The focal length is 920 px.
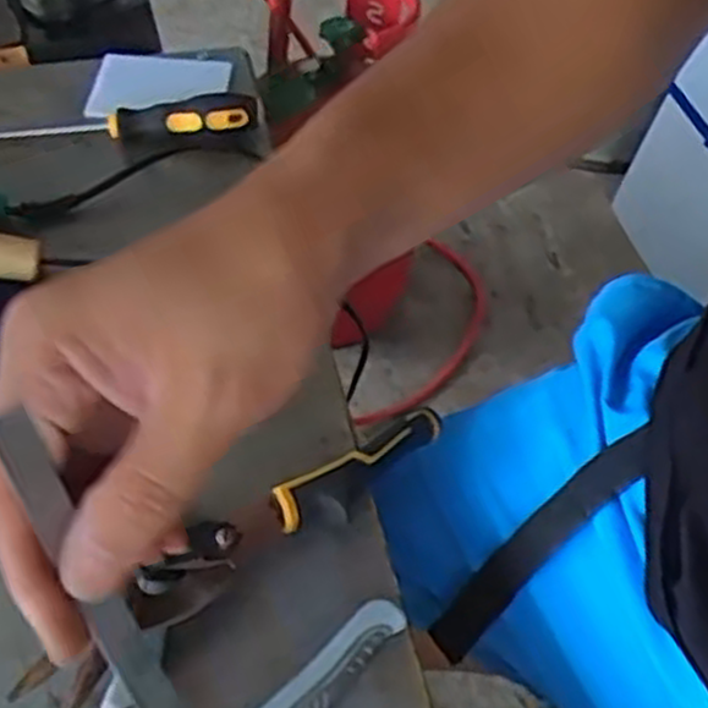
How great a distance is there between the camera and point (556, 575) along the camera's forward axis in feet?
1.566

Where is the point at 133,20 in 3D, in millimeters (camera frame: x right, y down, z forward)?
(-306, -465, 1253)

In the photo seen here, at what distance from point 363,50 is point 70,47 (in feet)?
1.368

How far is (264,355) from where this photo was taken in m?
0.253

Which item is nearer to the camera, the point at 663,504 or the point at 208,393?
the point at 208,393

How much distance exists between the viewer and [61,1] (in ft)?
3.440

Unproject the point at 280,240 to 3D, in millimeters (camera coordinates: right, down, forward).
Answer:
(-20, -31, 251)

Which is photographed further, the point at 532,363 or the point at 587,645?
the point at 532,363

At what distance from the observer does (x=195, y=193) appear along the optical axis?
2.117 feet

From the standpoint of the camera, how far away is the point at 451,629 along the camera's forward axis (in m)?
0.520

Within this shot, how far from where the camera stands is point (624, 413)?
18.42 inches

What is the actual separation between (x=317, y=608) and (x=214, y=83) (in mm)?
455

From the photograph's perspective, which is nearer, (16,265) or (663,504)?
(663,504)

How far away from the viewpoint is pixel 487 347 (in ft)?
5.284

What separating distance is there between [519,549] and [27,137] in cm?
44.2

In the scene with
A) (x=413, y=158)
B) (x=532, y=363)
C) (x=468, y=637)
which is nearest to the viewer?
(x=413, y=158)

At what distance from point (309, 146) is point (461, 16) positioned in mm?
107

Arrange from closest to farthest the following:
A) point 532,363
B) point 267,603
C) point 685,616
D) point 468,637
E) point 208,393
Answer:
1. point 208,393
2. point 685,616
3. point 267,603
4. point 468,637
5. point 532,363

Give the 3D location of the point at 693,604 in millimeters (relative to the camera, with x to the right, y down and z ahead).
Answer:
(144, 106, 405)

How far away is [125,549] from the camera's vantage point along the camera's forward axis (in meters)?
0.249

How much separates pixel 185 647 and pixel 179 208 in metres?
0.321

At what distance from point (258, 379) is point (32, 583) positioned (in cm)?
8.0

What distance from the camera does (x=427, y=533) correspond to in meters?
0.543
